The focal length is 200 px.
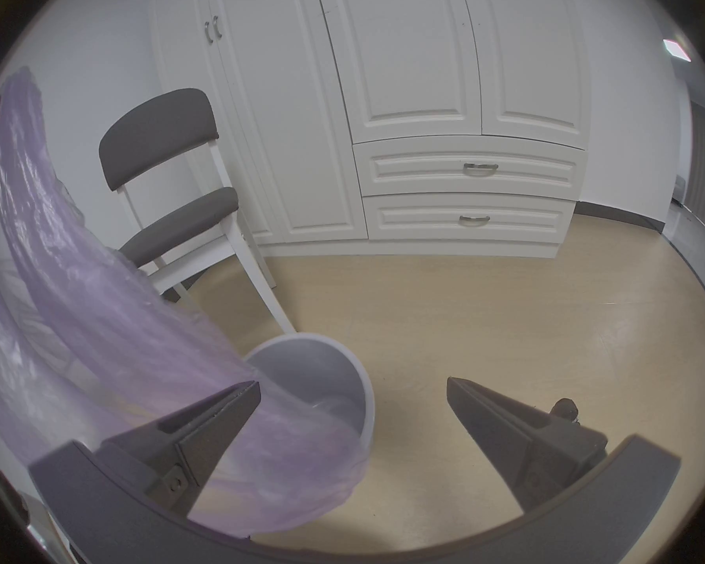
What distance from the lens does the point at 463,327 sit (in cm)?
52.0

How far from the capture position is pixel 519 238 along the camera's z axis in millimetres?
621

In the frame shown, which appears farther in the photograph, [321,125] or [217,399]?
[321,125]

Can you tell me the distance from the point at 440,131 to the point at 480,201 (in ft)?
0.85

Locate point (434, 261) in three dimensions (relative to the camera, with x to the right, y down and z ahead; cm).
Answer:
(32.1, -8.0, 76.4)

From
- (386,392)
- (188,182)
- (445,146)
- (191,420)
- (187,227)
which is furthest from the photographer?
(188,182)

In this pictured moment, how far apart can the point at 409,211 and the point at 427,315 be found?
0.36m

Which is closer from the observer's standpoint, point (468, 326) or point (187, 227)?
point (187, 227)

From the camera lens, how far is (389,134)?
0.53m

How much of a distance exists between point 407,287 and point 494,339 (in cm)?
31.9

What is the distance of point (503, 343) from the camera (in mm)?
453

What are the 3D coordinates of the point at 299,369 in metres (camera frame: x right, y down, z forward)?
(-0.097, 0.161, 0.350)

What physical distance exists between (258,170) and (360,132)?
42.9 cm

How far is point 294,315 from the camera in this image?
680 millimetres

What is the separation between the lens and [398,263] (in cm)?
79.7

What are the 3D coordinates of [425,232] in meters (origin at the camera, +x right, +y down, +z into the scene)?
(0.274, -0.185, 0.729)

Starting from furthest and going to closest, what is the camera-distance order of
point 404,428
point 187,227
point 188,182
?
1. point 188,182
2. point 404,428
3. point 187,227

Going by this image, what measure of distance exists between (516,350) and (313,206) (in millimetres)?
824

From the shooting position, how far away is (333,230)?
0.83 metres

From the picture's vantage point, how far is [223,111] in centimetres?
54.6

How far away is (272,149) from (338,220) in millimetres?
369

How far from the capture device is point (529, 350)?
415 mm
